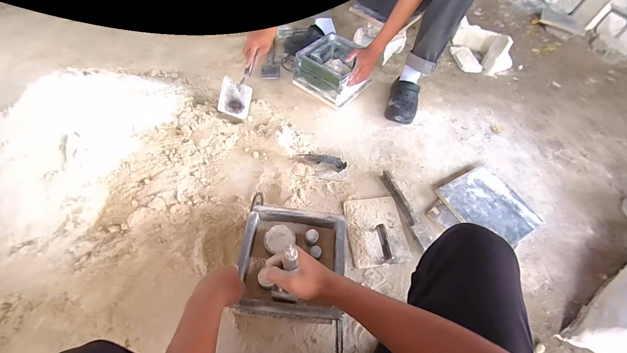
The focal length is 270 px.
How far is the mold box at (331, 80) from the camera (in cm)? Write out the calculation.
Endpoints: (300, 50), (365, 87)
Physical span ≈ 29.8 cm
Apparent span = √((365 − 300)² + (87 − 50)²) = 75 px
Depth = focal length × physical span ÷ apparent span = 270 × 29.8 ÷ 75 = 107.3 cm
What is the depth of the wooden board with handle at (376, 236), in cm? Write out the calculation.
Endpoints: (370, 198), (383, 265)
Physical span ≈ 19.9 cm
Apparent span = √((383 − 370)² + (265 − 198)²) = 68 px
Depth = focal length × physical span ÷ apparent span = 270 × 19.9 ÷ 68 = 79.0 cm
